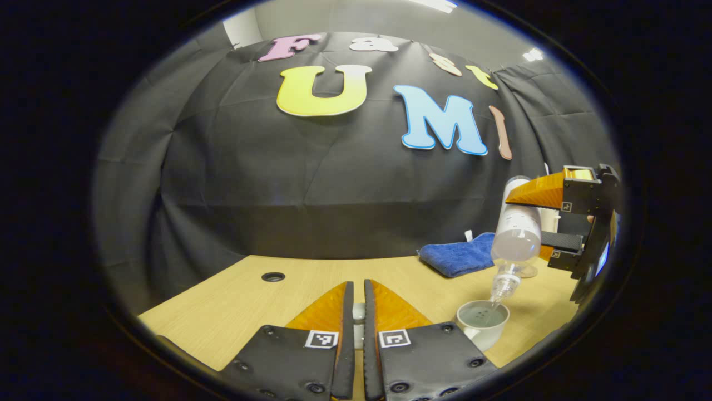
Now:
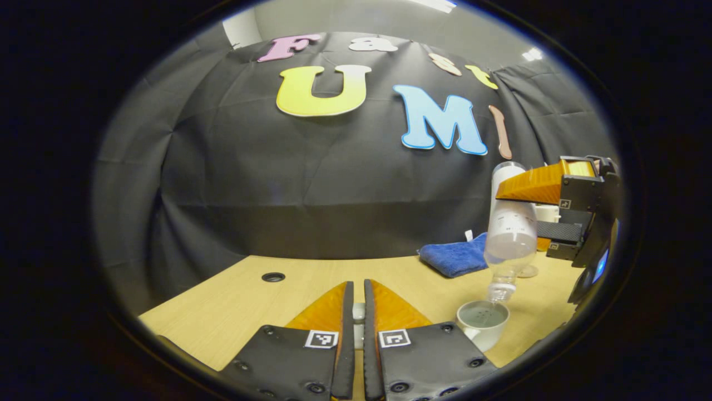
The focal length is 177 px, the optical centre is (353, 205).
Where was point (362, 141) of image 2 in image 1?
[363, 141]
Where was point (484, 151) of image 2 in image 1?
[484, 152]
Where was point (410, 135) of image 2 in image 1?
[411, 135]
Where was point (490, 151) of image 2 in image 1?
[490, 151]
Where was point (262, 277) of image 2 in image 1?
[262, 277]
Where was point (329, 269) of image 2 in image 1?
[329, 269]
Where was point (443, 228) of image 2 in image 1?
[442, 228]
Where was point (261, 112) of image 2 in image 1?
[262, 112]
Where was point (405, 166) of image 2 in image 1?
[405, 166]
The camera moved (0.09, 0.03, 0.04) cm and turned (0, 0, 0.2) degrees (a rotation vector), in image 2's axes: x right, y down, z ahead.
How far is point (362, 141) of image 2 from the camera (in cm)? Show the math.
Match in image 1: (363, 141)
Lens distortion: too large to triangulate
Depth: about 52.6 cm
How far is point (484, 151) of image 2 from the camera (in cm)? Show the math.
Match in image 1: (484, 152)
Lens distortion: too large to triangulate
Depth: about 55.4 cm
